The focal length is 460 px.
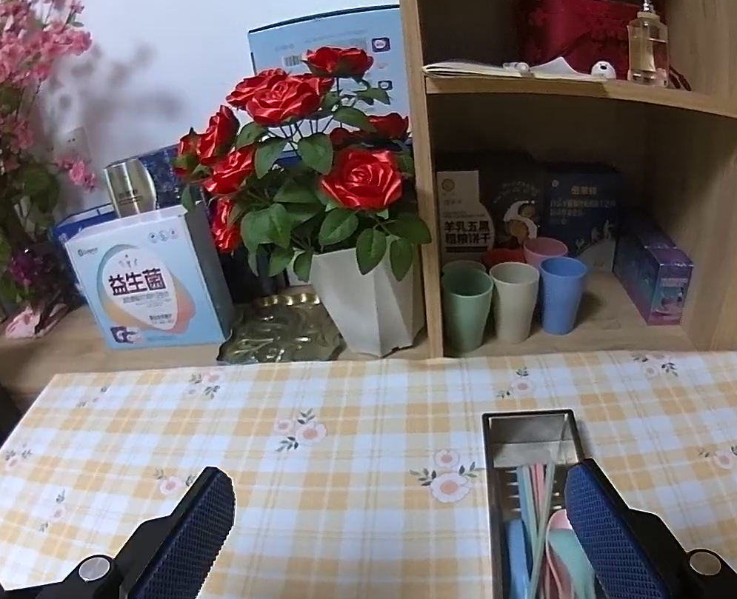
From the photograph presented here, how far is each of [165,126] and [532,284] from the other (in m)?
0.791

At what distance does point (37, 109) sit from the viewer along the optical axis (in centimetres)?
85.7

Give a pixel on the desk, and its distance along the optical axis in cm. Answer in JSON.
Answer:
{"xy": [374, 454], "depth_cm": 46.9}

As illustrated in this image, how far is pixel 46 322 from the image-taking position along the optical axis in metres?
0.938

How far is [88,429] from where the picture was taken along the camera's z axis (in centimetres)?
55.5

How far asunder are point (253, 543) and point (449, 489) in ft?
0.657

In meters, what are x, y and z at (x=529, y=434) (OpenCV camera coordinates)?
(0.168, 0.139, 0.442)

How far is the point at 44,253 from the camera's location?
2.984ft

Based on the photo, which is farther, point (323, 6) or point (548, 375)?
point (323, 6)

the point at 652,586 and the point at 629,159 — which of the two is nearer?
the point at 652,586

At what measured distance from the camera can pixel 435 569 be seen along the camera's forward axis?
340 millimetres

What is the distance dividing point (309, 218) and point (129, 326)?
470 millimetres

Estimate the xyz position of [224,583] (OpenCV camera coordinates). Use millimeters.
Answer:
(-136, 253, 345)

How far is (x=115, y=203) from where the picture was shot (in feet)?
2.510

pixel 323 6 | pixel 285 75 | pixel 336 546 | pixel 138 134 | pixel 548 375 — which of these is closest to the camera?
pixel 336 546

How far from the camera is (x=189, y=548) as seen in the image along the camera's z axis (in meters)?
0.082

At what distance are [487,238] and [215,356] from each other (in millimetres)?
485

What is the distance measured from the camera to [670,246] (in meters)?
0.632
